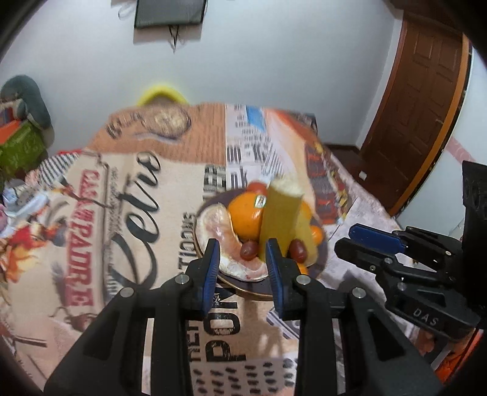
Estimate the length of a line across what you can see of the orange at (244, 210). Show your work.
True span ≈ 6.1 cm
Edge pixels: (240, 239), (248, 191)
Span in pixels = √((248 - 240)² + (239 - 191)²) = 49 px
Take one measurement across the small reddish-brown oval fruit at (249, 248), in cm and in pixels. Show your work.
True span ≈ 2.3 cm
Edge pixels: (249, 240), (249, 260)
Span in pixels = 260 - 240 = 20 px
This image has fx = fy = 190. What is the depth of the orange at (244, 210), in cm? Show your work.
Distance from the camera = focal length × true span / span in pixels = 190 × 6.1 / 49 = 23.7 cm
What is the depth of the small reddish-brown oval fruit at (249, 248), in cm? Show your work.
Distance from the camera = focal length × true span / span in pixels = 190 × 2.3 / 20 = 21.8 cm
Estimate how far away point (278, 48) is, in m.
0.974
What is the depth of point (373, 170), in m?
1.752
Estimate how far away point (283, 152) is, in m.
0.417
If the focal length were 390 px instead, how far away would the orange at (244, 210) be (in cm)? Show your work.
Distance from the camera = focal length × true span / span in pixels = 390 × 6.1 / 49 = 48.6 cm
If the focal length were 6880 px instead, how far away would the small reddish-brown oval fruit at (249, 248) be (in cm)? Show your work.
Distance from the camera = focal length × true span / span in pixels = 6880 × 2.3 / 20 = 791.2 cm
